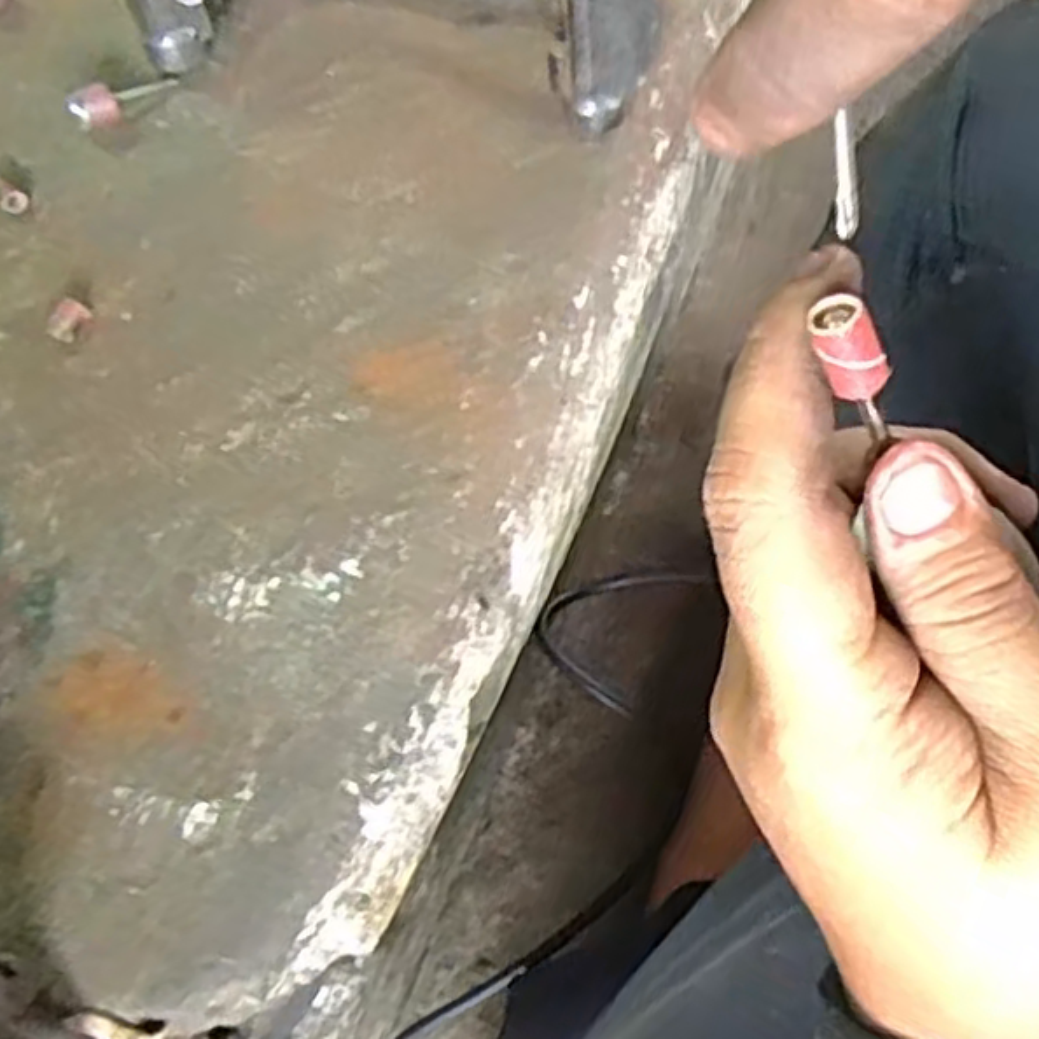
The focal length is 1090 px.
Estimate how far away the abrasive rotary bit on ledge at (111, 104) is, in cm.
39.1
